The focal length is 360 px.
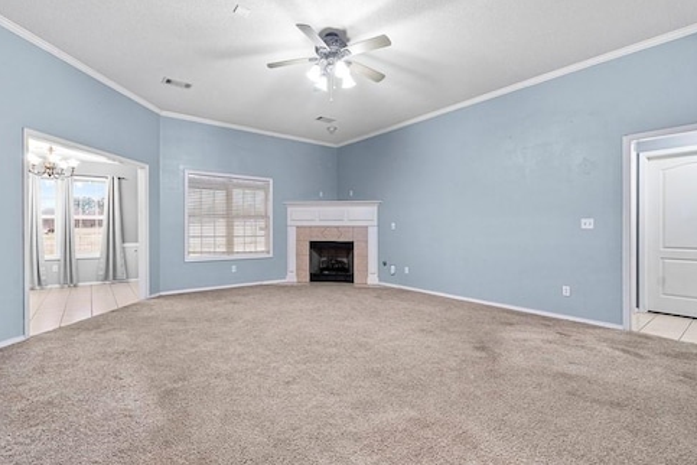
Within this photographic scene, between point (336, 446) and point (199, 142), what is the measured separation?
213 inches

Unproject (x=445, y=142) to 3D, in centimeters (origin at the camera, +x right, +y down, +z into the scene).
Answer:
(146, -141, 564)

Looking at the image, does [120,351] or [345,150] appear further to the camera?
[345,150]

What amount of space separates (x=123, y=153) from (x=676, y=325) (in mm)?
6940

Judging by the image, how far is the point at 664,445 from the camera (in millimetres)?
1921

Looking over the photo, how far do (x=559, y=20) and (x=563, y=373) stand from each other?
2922 mm

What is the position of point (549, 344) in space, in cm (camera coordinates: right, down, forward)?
(180, 101, 346)

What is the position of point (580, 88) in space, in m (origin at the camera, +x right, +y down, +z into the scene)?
(2.56, -1.61, 4.18)

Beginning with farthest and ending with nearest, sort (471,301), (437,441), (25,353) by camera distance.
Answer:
(471,301), (25,353), (437,441)

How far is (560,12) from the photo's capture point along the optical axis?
10.2 ft

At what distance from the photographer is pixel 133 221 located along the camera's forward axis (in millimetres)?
7104

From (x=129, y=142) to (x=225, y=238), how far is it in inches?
90.5

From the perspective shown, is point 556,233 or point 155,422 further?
point 556,233

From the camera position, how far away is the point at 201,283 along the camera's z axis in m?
5.93

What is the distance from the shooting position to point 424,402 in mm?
2263

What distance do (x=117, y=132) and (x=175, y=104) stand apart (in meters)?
1.05

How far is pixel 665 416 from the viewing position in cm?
221

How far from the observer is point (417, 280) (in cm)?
613

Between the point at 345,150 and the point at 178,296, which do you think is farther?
the point at 345,150

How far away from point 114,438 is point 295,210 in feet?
17.9

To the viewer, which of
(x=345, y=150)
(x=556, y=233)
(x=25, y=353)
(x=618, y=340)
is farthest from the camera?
(x=345, y=150)

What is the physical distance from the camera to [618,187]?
3.97 meters

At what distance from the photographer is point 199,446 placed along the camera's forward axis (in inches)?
67.8
